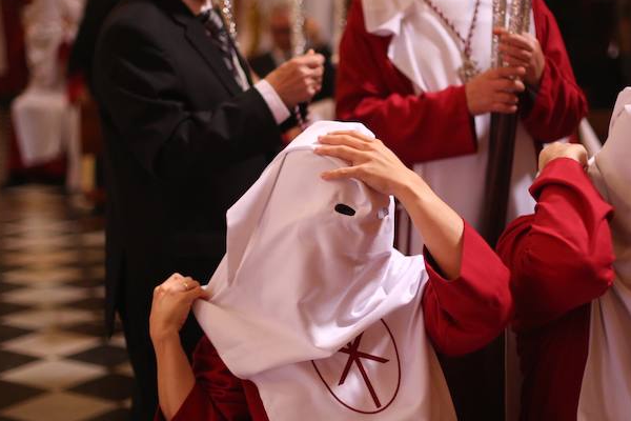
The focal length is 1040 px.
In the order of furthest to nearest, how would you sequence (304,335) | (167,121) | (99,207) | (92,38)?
(99,207)
(92,38)
(167,121)
(304,335)

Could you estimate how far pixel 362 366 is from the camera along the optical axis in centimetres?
177

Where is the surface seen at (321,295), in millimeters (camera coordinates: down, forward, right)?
(141, 1735, 10)

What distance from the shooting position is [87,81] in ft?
21.5

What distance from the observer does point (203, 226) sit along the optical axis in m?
2.69

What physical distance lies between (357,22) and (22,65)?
10.6 m

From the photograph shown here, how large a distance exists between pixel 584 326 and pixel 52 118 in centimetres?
757

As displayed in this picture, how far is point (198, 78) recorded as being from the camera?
270 centimetres

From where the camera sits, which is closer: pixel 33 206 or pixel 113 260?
pixel 113 260

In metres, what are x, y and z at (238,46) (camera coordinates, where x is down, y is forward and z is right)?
(-0.46, 2.96, -0.22)

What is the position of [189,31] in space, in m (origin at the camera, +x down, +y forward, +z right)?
(-0.46, 2.71, -0.32)

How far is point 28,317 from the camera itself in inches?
211

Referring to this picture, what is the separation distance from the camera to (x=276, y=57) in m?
5.63

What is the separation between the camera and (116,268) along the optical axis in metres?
2.73

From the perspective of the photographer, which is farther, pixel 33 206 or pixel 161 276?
pixel 33 206

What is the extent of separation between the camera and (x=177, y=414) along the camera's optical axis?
1823 millimetres

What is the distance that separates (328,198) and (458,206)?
1.00m

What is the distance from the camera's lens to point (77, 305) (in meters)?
5.56

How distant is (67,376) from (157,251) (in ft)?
6.54

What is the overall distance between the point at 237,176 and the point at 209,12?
0.46 meters

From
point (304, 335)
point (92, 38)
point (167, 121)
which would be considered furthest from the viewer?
point (92, 38)

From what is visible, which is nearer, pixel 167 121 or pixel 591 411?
pixel 591 411

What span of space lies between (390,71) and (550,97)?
1.38ft
